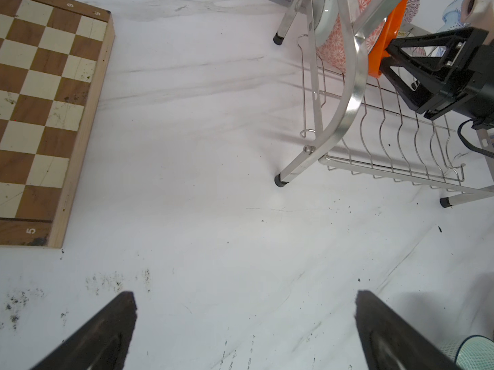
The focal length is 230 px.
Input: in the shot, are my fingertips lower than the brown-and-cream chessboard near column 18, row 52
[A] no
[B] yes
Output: [B] yes
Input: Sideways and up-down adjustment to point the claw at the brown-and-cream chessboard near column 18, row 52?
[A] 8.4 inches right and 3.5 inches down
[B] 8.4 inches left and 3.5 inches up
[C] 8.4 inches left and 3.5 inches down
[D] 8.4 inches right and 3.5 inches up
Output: [B] 8.4 inches left and 3.5 inches up
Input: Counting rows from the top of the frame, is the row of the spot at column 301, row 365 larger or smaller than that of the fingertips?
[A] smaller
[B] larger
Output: [B] larger
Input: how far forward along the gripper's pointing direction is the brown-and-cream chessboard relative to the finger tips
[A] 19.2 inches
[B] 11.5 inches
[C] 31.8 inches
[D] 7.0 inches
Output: [D] 7.0 inches
